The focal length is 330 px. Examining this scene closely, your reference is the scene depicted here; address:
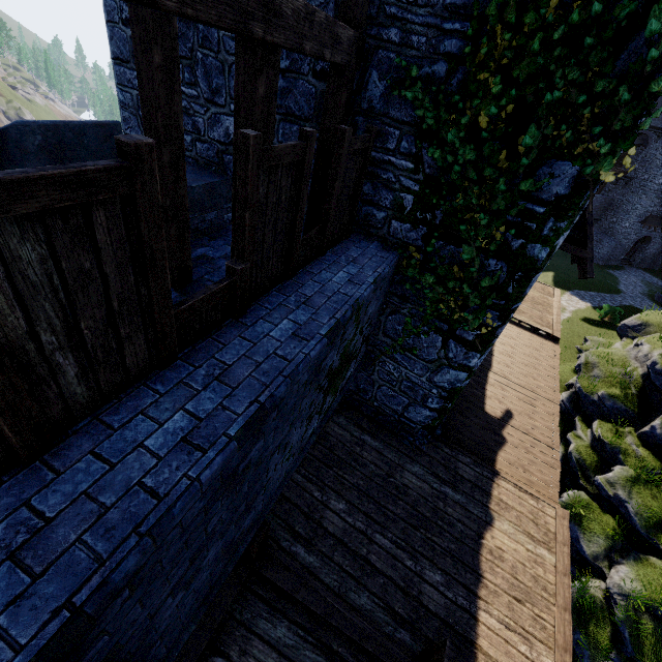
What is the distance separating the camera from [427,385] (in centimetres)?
685

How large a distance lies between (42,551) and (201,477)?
810 millimetres

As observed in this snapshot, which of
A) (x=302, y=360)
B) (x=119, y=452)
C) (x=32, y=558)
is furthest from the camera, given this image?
(x=302, y=360)

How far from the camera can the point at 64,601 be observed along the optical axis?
1.59 meters

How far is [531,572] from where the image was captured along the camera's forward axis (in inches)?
232

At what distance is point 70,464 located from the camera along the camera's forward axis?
6.76 ft

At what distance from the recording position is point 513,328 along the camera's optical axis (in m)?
12.8

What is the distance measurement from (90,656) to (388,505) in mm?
5346

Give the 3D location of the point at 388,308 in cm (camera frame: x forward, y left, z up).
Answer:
(650, -113, 44)

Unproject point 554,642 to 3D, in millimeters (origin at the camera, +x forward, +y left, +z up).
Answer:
(5156, -3489, -4858)

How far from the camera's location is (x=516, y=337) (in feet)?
40.3

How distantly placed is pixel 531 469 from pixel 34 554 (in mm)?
8963

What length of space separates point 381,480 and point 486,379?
525 centimetres

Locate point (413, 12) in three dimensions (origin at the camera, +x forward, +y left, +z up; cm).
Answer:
(429, -107, 413)

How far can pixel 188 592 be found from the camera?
294 cm

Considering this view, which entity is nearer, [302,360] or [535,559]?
[302,360]

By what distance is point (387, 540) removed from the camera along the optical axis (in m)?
5.82

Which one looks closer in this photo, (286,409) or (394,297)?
(286,409)

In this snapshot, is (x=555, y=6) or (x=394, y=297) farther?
(x=394, y=297)

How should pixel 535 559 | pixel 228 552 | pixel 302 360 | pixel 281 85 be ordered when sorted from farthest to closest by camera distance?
pixel 535 559
pixel 281 85
pixel 228 552
pixel 302 360

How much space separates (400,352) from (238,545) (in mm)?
4382

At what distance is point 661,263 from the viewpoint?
47.2 meters

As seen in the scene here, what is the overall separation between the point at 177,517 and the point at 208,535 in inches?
35.2
